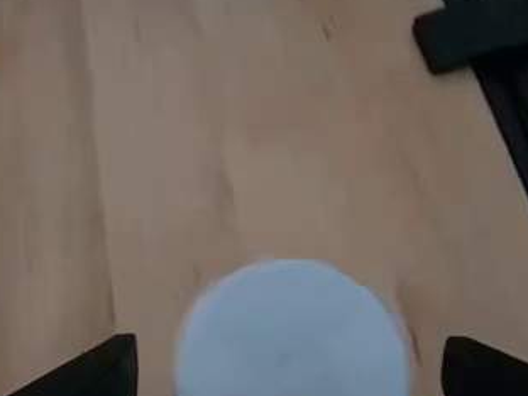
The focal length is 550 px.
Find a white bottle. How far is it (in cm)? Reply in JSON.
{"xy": [288, 376], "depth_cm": 8.7}
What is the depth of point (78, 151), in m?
0.20
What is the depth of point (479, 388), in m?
0.09
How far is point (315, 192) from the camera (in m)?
0.20
